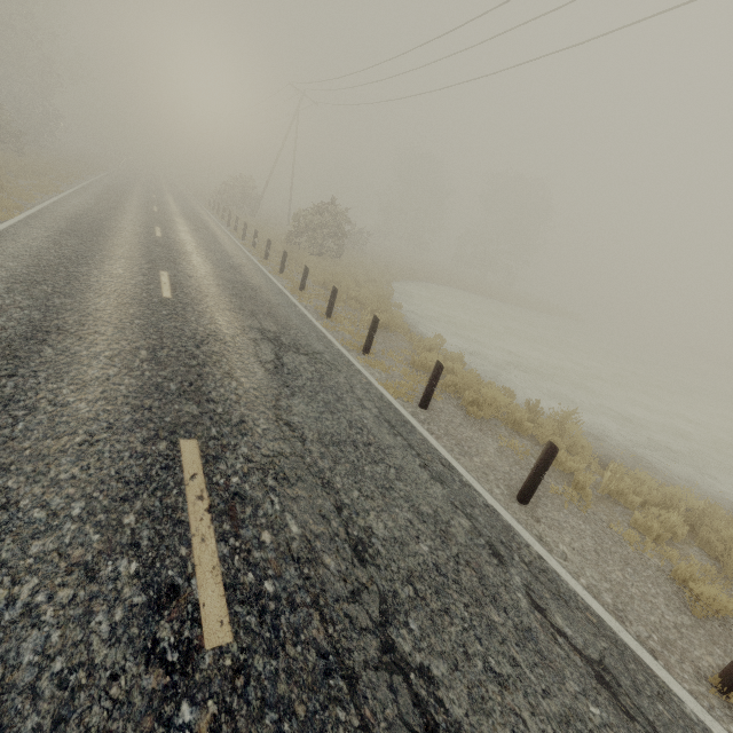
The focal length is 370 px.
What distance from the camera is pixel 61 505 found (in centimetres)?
296

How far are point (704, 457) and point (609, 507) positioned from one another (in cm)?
803

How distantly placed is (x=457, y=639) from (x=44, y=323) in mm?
6781

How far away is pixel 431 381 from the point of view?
716 cm

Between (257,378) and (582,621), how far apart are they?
5057 mm

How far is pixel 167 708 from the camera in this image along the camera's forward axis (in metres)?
2.05

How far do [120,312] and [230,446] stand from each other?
424 centimetres

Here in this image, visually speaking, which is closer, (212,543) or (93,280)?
(212,543)

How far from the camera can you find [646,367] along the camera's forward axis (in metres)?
26.8

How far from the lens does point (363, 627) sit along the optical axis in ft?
9.17

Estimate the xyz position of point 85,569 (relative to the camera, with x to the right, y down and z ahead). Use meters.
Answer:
(-1.98, 1.43, 2.58)

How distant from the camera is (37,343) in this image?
5.00 meters

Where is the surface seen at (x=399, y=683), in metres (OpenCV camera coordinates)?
(0.22, 2.18, 2.52)

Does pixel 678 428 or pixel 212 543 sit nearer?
pixel 212 543

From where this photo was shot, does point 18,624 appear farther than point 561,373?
No

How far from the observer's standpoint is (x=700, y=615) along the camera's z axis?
4324 mm

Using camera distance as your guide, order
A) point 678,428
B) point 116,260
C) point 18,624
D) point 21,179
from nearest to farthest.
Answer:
point 18,624
point 116,260
point 678,428
point 21,179

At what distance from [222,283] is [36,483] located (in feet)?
27.0

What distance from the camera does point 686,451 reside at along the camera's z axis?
11.0 metres

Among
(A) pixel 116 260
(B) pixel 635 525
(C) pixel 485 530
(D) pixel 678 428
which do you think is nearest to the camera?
(C) pixel 485 530

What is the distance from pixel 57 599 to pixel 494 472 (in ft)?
17.9

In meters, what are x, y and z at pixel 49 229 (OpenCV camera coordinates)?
(-9.02, -3.90, 10.44)
